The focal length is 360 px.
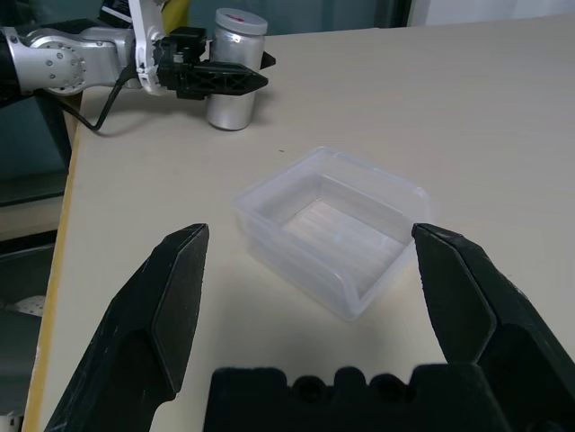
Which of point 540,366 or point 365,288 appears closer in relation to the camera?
point 540,366

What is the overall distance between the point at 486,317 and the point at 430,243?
0.035 m

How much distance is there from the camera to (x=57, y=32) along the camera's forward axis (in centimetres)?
33.5

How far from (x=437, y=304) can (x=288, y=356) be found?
114mm

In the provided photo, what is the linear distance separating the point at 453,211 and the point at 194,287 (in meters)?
0.258

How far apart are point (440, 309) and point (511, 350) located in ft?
0.088

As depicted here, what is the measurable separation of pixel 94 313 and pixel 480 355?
212 mm

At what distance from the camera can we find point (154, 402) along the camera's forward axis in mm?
81

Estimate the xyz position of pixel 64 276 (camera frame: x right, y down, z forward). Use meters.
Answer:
(-0.147, 0.041, 0.238)

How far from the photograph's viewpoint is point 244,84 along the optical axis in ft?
1.165

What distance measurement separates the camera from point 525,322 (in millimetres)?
75

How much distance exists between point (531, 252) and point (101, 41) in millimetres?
421

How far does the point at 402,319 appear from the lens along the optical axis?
216mm

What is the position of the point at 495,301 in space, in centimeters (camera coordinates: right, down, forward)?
(5.0, 2.0, 8.1)

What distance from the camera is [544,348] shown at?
70 millimetres

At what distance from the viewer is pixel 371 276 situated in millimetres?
241

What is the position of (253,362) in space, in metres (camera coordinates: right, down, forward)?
(-0.015, 0.081, 0.195)

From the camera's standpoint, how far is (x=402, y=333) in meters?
0.208

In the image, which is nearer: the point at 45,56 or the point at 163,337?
the point at 163,337

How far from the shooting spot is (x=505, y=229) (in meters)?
0.280

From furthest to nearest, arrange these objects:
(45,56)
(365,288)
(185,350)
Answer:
(45,56) → (365,288) → (185,350)

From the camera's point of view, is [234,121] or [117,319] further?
[234,121]

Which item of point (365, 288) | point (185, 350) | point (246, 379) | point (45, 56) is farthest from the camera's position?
point (45, 56)
